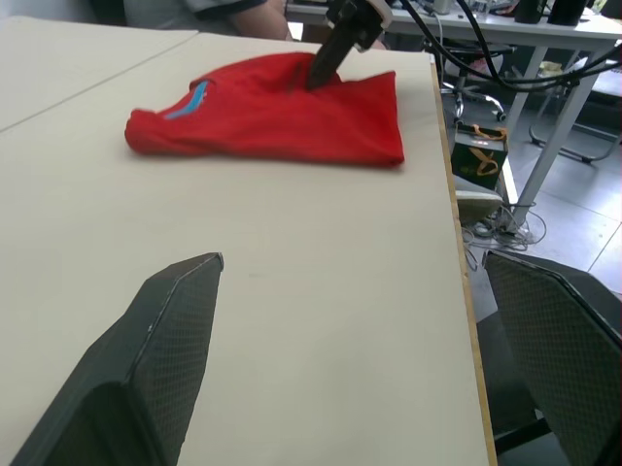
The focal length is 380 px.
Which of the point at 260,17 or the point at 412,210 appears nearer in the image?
the point at 412,210

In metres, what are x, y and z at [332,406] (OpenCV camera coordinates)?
(0.010, 0.066, 0.146)

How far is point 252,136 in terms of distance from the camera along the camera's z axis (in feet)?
1.042

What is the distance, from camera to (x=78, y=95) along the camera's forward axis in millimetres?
421

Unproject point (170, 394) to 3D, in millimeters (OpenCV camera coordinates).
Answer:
(-24, 28, 67)

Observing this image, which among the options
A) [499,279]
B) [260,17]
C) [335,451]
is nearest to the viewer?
[499,279]

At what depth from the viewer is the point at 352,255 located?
220 mm

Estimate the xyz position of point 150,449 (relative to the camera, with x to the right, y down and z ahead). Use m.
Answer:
(-0.025, 0.034, 0.060)

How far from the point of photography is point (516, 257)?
0.286 feet

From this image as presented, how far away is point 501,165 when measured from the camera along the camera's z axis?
1303mm

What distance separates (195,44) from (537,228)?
1.189 m

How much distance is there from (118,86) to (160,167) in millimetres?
223

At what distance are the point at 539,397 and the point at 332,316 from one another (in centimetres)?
11.1

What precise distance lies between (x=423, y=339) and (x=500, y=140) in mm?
1368

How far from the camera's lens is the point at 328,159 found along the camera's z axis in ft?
1.002

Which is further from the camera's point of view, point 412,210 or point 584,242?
point 584,242

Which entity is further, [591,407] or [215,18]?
[215,18]

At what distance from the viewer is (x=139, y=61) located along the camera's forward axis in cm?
53.3

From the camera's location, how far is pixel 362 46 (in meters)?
0.396

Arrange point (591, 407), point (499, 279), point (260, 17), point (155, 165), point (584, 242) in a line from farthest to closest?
point (584, 242)
point (260, 17)
point (155, 165)
point (499, 279)
point (591, 407)

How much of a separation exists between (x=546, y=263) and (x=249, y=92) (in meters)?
0.357

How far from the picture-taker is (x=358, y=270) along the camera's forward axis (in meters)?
0.210

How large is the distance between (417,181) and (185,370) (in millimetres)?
252
